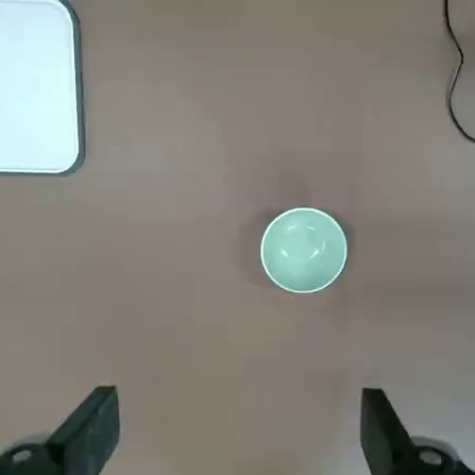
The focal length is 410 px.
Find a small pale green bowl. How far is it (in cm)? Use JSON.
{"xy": [303, 244], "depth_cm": 61.5}
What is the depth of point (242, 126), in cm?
59.8
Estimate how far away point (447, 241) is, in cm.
62.8
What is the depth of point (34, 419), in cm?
68.0
